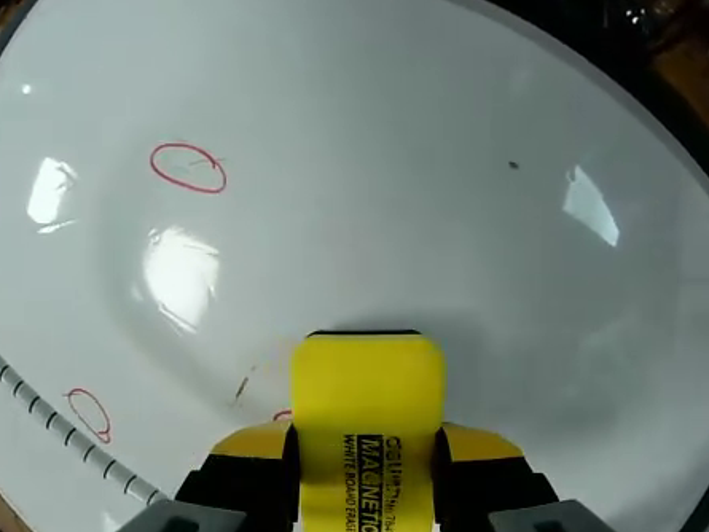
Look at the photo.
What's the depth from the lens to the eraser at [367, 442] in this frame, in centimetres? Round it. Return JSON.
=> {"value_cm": 9}
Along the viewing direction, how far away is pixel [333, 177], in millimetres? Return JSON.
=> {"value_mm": 139}
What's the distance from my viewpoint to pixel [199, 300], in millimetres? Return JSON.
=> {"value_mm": 140}
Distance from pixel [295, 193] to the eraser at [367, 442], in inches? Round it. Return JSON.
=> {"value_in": 4}
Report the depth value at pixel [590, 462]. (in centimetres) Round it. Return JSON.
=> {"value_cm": 13}
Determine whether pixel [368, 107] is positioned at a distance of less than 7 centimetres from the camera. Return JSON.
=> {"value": false}
